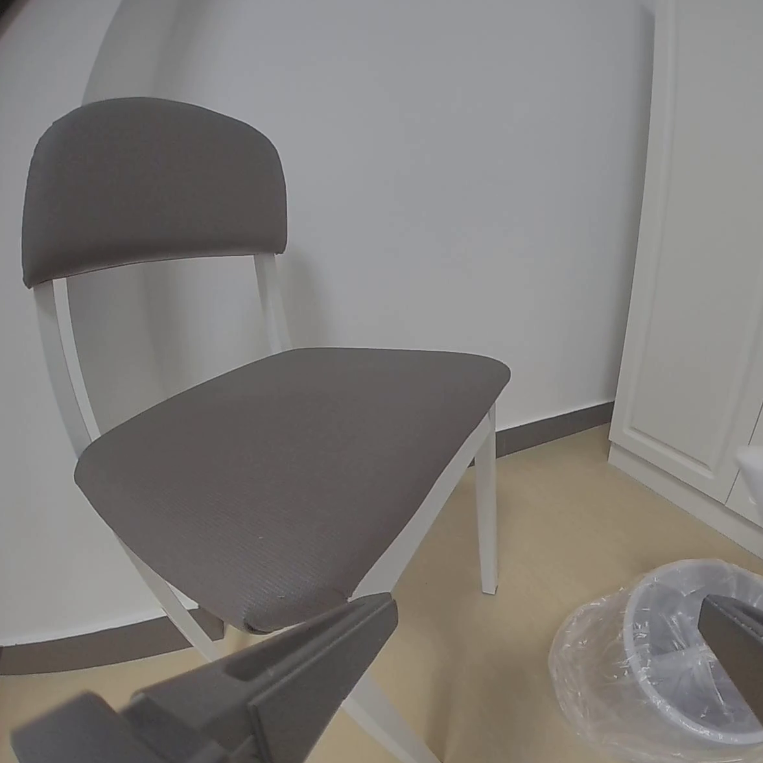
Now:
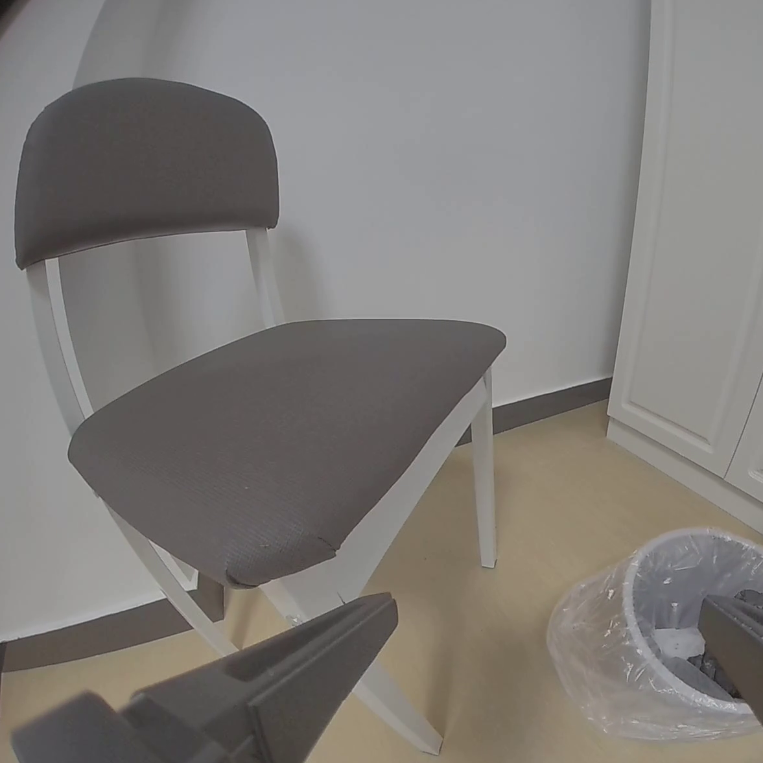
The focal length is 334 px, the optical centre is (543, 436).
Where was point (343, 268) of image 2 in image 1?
[350, 292]
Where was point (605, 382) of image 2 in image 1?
[607, 407]
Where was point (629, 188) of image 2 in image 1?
[631, 215]
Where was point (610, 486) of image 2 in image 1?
[612, 511]
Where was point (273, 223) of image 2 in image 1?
[281, 249]
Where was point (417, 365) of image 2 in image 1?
[425, 402]
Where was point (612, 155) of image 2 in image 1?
[615, 182]
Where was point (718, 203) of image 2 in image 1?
[719, 232]
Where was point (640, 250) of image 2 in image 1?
[642, 278]
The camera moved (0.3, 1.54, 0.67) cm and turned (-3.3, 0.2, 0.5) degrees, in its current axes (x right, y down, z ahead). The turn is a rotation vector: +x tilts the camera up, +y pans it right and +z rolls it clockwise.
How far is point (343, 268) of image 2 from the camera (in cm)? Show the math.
Match in image 1: (350, 292)
Lens distortion: too large to triangulate
Estimated depth ≈ 57.4 cm
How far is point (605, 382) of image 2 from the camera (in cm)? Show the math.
Match in image 1: (607, 407)
Lens distortion: small
Without the rotation = (607, 407) rotated by (3.3, -0.2, -0.5) degrees = (606, 387)
Parallax in y = 387 - 382 = 5 px, too small to triangulate
Estimated depth ≈ 126.0 cm
